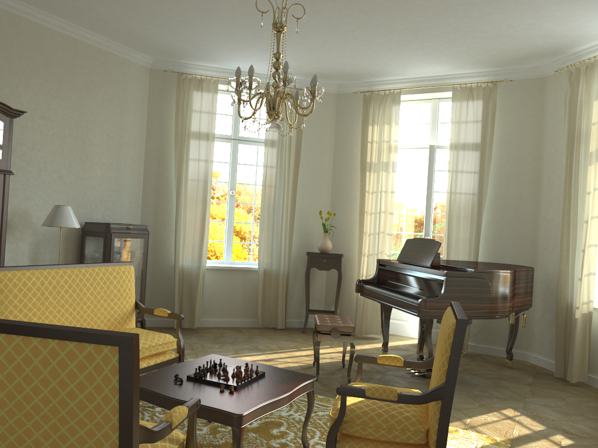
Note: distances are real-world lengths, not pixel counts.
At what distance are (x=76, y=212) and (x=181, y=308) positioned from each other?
1889 millimetres

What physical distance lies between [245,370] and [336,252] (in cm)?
454

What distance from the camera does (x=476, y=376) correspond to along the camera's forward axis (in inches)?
217

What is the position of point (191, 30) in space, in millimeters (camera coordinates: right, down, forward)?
(-1207, -2169, 5803)

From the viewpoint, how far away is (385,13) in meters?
5.03

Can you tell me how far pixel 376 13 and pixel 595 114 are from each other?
248 centimetres

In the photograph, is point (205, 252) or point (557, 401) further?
point (205, 252)

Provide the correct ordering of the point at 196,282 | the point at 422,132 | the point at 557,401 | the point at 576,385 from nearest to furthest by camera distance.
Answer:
the point at 557,401, the point at 576,385, the point at 196,282, the point at 422,132

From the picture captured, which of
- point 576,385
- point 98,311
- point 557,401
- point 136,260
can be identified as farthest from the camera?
point 136,260

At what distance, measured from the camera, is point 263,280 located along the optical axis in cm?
739

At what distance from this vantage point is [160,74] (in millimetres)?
7025

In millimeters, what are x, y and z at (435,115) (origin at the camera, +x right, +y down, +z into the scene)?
(1919, -1524, 7287)

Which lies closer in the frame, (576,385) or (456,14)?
(456,14)

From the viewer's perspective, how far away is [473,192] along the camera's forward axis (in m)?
6.56

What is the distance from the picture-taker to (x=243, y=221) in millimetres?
7683

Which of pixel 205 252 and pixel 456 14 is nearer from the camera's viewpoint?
pixel 456 14

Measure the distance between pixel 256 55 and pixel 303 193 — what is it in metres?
2.09

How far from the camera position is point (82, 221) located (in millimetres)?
6169

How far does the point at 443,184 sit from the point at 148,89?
4187 millimetres

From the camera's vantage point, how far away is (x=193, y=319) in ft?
22.7

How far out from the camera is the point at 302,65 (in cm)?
682

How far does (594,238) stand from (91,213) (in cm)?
563

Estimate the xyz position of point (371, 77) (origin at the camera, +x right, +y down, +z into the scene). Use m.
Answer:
(1.00, -2.03, 7.15)
